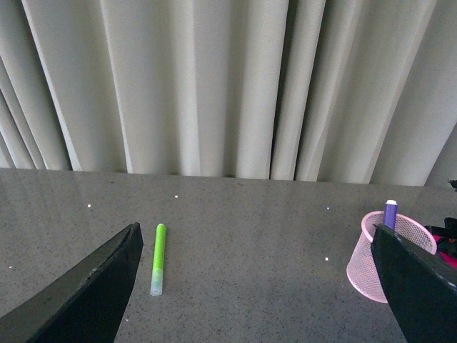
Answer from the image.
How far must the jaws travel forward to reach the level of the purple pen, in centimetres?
24.3 cm.
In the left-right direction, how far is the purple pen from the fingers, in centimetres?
Right: 21.8 cm.
